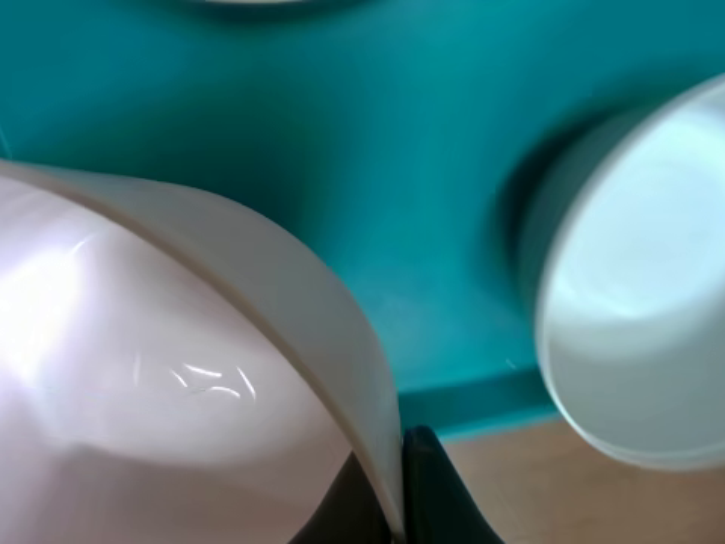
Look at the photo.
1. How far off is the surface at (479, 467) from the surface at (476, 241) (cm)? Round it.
about 11 centimetres
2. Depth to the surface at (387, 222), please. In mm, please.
about 165 millimetres
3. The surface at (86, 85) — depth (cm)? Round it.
about 14 centimetres
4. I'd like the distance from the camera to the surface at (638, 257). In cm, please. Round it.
about 17 centimetres
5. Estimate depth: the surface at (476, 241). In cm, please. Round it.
about 17 centimetres
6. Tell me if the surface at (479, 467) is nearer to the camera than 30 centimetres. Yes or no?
yes
